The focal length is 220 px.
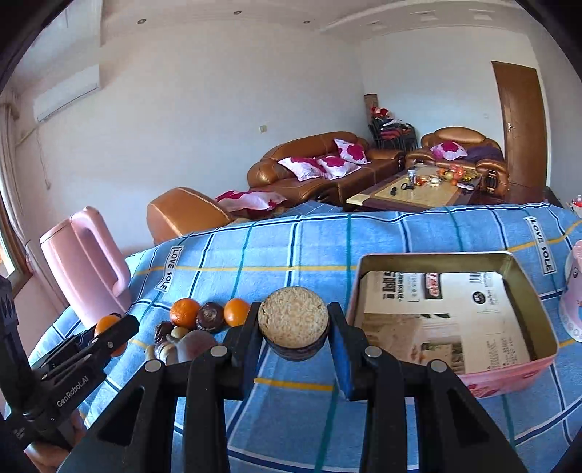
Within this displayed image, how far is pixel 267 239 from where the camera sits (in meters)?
0.340

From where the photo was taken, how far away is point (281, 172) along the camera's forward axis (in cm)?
229.8

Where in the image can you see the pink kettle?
(87, 266)

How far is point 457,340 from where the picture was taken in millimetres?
164

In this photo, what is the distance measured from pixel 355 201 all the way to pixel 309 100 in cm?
228.4

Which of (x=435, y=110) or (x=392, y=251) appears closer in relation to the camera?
(x=392, y=251)

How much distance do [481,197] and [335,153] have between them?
202.5cm

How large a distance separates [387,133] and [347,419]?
397.0cm

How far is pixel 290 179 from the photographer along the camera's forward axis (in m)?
2.234

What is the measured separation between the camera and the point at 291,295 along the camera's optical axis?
11.1 cm

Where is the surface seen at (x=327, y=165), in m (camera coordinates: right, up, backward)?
(0.382, 0.955, -2.353)

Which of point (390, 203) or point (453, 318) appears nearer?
point (453, 318)

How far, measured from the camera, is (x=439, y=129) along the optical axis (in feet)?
8.775

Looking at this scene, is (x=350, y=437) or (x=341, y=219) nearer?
(x=350, y=437)

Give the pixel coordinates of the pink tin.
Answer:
(510,371)

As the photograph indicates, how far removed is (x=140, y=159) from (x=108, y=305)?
207.5 centimetres

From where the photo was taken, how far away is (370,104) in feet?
11.465

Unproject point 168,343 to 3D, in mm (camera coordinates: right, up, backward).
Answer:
(-146, -109, -215)

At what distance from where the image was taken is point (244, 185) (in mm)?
2533
